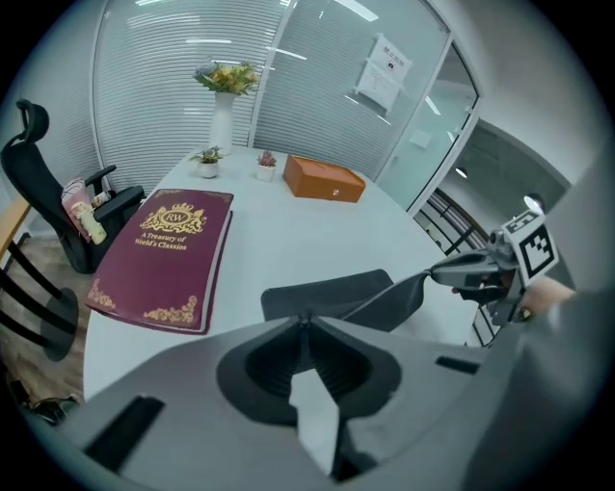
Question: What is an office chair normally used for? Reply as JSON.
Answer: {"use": "sitting"}

Question: Checking: how far is the point at <187, 244> from my camera right now? (in mm)
Answer: 145 millimetres

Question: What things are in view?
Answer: Book, brown box, potted plants, vase of flowers, table, chairs, grippers

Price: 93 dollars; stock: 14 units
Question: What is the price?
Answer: 93 dollars

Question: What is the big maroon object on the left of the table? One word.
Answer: Book

